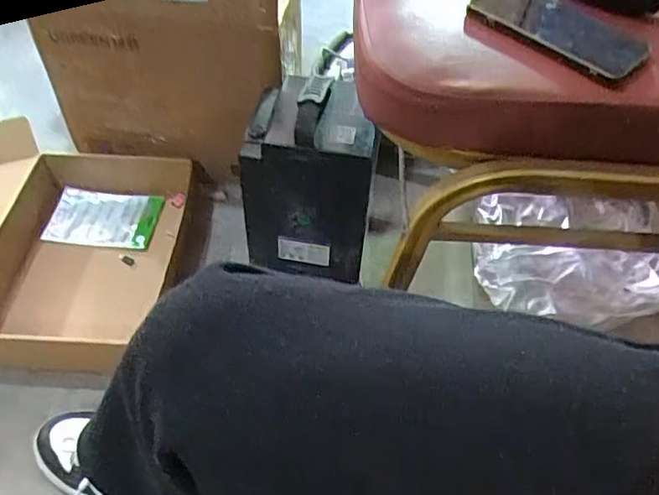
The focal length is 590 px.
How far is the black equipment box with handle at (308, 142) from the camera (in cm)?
85.7
